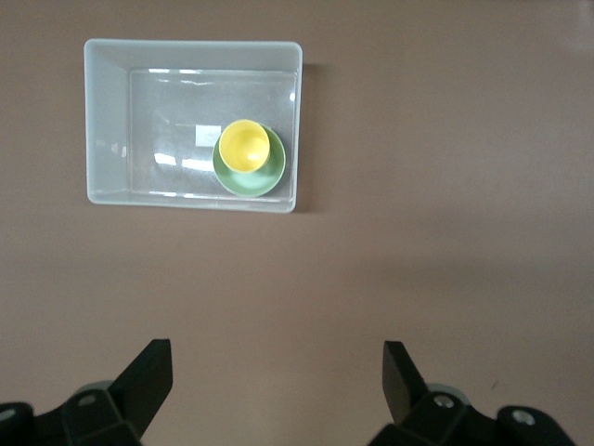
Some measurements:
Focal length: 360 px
**Next: the box near (102, 122) or the point at (137, 299), which is closer to the camera?**
box near (102, 122)

**Please verify whether the lens is less than 1m from the point at (206, 295).**
Yes.

**Compute the depth of the point at (328, 259) in camera coordinates. I need it in m.**
0.635

**Which of the point at (359, 306) or the point at (229, 51) is the shorter distance from the camera?**
point at (229, 51)

**Please report the distance between the lens and the point at (62, 292). I need it in m.**
0.671

**Tell me the distance from the viewpoint to the point at (187, 229). I need it in m.**
0.643

